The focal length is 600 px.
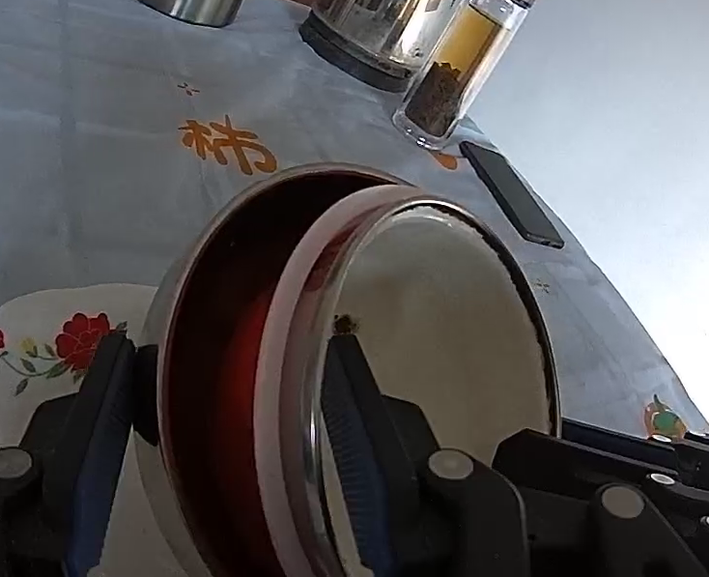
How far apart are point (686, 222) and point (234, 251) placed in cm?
171.3

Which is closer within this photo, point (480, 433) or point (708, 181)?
point (480, 433)

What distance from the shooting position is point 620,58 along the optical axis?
5.491 ft

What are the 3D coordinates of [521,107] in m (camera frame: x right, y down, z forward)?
(0.619, -0.618, 2.014)

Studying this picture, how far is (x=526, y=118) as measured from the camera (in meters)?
1.999

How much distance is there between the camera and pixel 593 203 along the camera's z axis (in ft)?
5.812

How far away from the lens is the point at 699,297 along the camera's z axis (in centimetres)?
147.2

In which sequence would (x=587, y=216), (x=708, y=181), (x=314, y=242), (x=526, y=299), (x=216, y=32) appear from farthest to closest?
(x=587, y=216) > (x=708, y=181) > (x=216, y=32) > (x=526, y=299) > (x=314, y=242)

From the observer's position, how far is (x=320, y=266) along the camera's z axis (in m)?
0.117

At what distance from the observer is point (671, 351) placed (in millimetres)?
1532

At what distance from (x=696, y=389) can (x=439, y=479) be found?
1.702 meters

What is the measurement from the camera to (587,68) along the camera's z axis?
1.780 metres

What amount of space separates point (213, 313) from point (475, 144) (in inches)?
25.54

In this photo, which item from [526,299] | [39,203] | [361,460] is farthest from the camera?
[39,203]

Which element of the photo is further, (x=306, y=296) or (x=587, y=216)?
(x=587, y=216)

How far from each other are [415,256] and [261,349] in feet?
0.244

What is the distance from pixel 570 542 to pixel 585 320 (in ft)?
1.593

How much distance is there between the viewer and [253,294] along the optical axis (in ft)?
0.386

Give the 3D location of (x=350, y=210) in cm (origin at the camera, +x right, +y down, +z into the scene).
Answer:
(-0.1, -1.7, 13.3)

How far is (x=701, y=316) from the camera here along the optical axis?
1.466m

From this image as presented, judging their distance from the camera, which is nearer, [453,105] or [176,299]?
[176,299]

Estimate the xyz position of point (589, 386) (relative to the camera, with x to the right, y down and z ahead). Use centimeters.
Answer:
(19.0, 8.2, 44.8)

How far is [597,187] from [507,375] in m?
1.773
